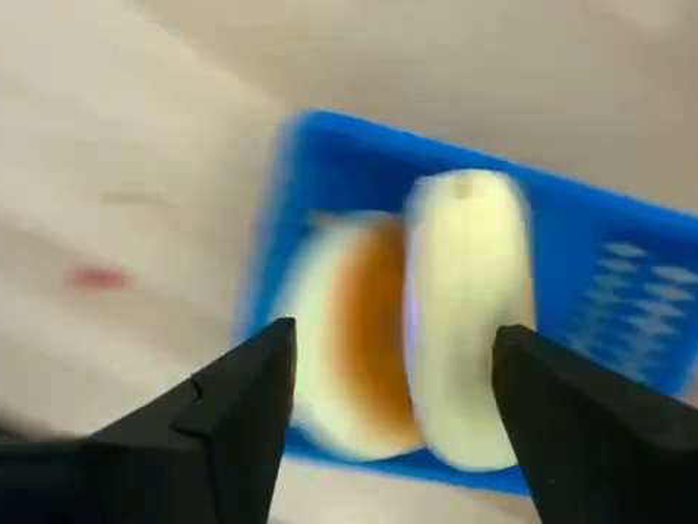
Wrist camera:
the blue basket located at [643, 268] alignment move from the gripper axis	right: 12.0 cm, down: 2.3 cm
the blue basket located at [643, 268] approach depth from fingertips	10.2 cm
